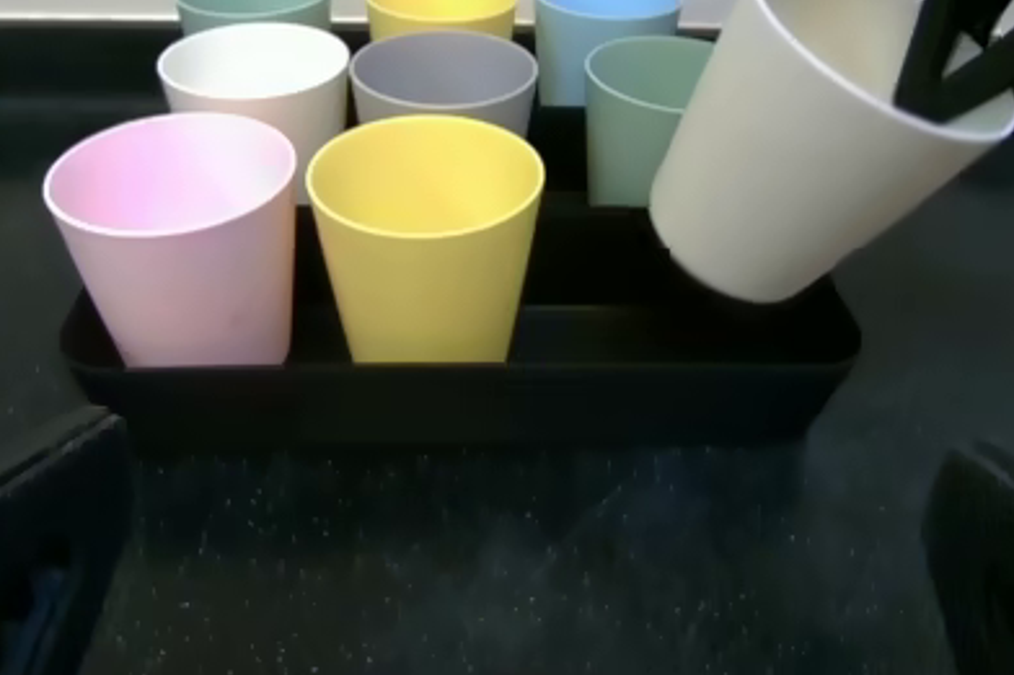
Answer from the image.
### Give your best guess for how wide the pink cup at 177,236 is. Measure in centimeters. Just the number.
6.4

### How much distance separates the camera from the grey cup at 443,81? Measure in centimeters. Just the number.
36.0

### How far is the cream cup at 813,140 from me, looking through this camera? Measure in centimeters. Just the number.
19.5

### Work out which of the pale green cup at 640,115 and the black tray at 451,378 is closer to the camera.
black tray

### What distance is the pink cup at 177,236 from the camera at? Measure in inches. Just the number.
8.9

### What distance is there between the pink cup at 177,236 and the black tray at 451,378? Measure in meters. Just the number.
0.091

